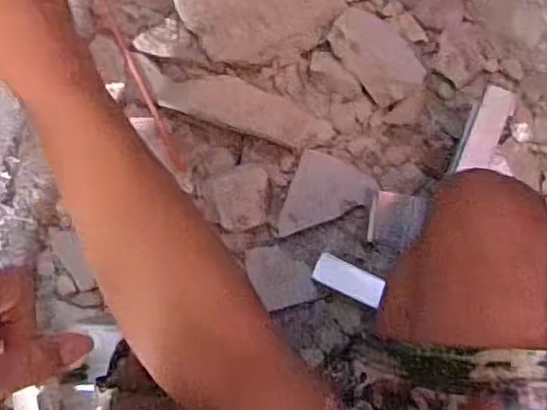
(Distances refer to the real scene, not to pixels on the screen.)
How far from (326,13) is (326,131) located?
14.5cm

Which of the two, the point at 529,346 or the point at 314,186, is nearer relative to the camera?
the point at 529,346

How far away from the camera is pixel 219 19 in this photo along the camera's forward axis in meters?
0.785

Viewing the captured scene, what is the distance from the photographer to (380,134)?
0.799 meters

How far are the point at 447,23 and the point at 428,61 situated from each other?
5.4 cm

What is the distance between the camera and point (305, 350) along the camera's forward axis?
782 millimetres

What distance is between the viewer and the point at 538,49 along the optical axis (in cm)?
80.2

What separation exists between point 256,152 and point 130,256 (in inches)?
18.27

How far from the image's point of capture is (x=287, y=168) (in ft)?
2.640

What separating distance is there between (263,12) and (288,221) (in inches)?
10.16

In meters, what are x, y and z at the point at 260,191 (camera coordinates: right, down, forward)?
(-0.014, -0.017, 0.780)

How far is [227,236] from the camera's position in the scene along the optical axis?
30.44 inches

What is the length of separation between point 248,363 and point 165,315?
5.4 centimetres

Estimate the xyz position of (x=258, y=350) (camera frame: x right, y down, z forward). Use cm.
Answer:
(-0.8, 8.3, 36.9)

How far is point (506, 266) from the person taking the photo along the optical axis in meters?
0.447

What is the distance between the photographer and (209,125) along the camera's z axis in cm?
82.8

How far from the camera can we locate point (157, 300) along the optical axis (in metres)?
0.369

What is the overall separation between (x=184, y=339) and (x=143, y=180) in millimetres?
93

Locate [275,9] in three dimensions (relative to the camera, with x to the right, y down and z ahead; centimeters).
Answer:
(0.3, -24.0, 78.1)
